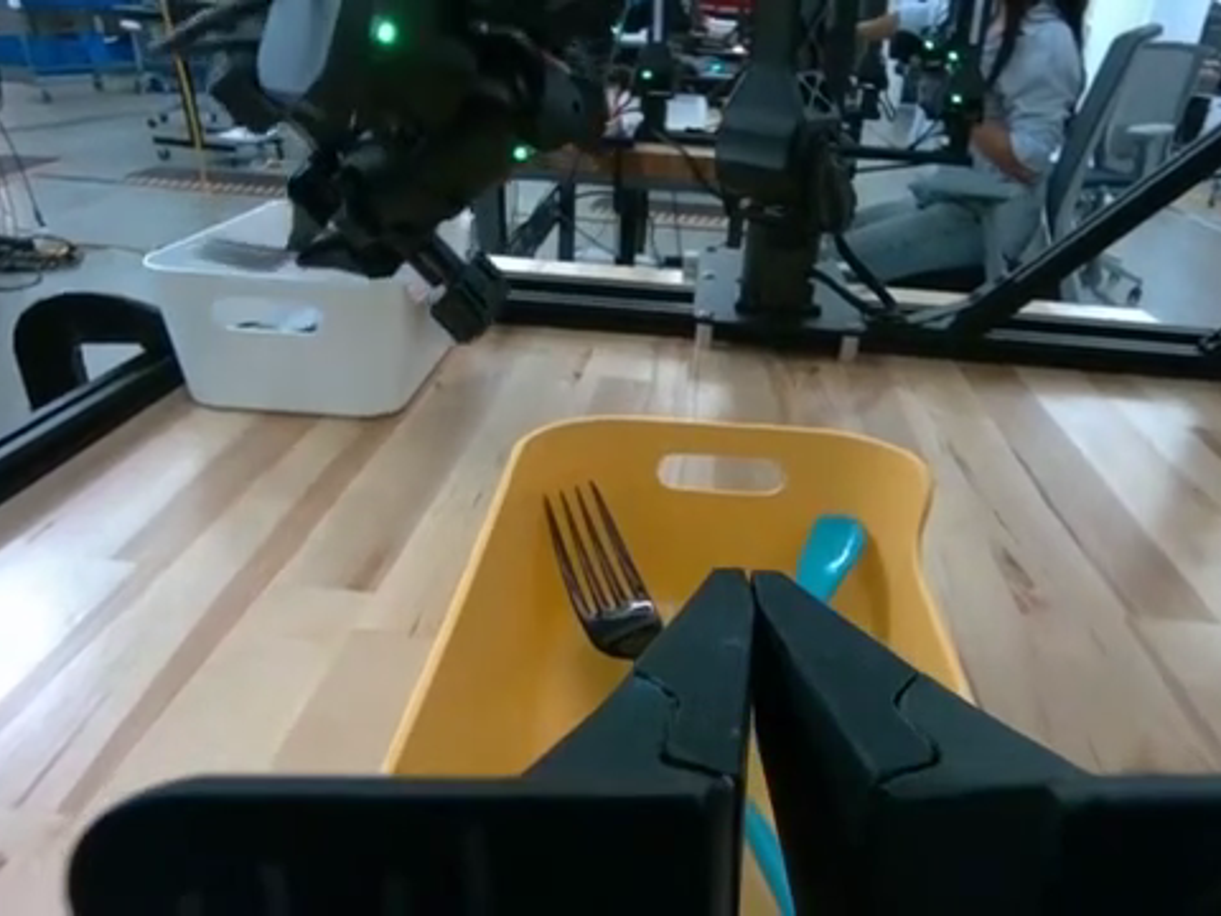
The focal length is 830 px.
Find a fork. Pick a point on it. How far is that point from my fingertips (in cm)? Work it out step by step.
Where the fingertips would meet: pixel (755, 608), depth ≈ 11.0 cm
Fork: pixel (609, 596), depth ≈ 29.6 cm
Ahead = object depth − fingertip depth = 29.6 − 11.0 = 18.6 cm
Right of the fingertips ≈ -3.5 cm
Down from the fingertips ≈ 2.8 cm
Total distance = √(ahead² + right² + down²) = √(18.6² + (-3.5)² + 2.8²) = 19.1 cm
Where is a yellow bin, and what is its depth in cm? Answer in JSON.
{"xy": [517, 675], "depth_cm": 25.5}
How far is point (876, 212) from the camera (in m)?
1.901
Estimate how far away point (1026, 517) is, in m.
0.422
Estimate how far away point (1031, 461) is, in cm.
47.6
